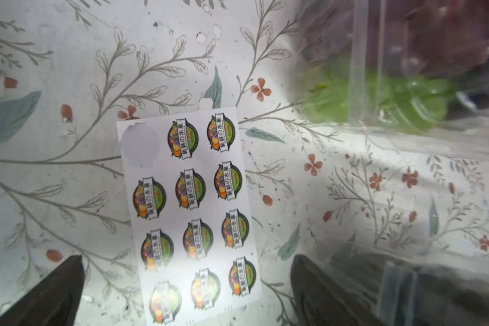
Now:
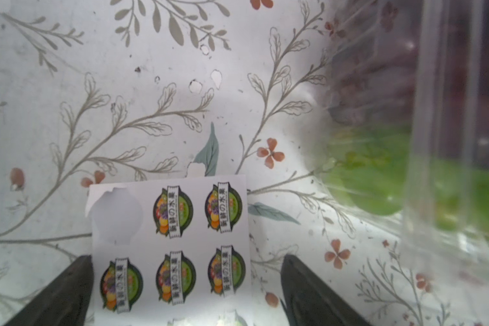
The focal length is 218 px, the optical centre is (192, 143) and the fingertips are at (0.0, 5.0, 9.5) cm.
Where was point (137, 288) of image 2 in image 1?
[162, 199]
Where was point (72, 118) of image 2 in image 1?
[106, 63]
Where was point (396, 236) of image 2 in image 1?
[354, 149]
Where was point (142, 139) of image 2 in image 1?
[163, 79]
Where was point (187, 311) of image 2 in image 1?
[202, 213]
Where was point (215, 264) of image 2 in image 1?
[219, 176]
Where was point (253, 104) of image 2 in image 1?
[246, 51]
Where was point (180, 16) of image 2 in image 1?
out of view
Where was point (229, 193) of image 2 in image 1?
[224, 121]
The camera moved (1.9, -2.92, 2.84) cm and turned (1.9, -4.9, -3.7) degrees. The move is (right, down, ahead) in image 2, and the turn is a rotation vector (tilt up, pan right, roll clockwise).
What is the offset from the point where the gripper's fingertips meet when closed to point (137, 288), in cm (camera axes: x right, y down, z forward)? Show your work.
In image 1: (162, 199)
Lens distortion: small
With the camera's turn undone = (162, 199) rotated by (-1.9, 4.9, 3.7) degrees = (177, 205)
Shift in y = 205 - 288 = -83 px
Pixels from centre = 205 - 143 = 62 px
Depth = (focal length × move down - pixels from centre × move ahead) / shift = (218 × (-2.92) - 62 × 2.84) / (-83) = (-636.56 - 176.08) / (-83) = -812.64 / (-83) = 9.8 cm
Right of the camera ≈ -2.5 cm
Down from the camera ≈ 6.1 cm
Offset = (right, down, depth) - fingertips = (-2.5, 6.1, 9.8) - (0.0, 5.0, 9.5) = (-2.5, 1.1, 0.3) cm
If I closed now, would that point be between the fingertips? maybe
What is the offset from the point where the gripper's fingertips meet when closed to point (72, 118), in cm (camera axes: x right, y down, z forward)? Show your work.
In image 1: (106, 63)
Lens distortion: small
With the camera's turn undone = (106, 63) rotated by (-1.9, 4.9, 3.7) degrees = (133, 69)
Shift in x = 133 - 72 = 61 px
Pixels from centre = 133 - 192 = -59 px
Depth = (focal length × move right - pixels from centre × move ahead) / shift = (218 × 1.9 - (-59) × 2.84) / 61 = (414.2 - (-167.56)) / 61 = 581.76 / 61 = 9.5 cm
Right of the camera = (x - centre x) × depth / focal length = (72 - 192) × 9.5 / 218 = -5.2 cm
Down from the camera = (y - centre y) × depth / focal length = (118 - 143) × 9.5 / 218 = -1.1 cm
Offset = (right, down, depth) - fingertips = (-5.2, -1.1, 9.5) - (0.0, 5.0, 9.5) = (-5.2, -6.1, 0.0) cm
If I closed now, would that point be between the fingertips? no
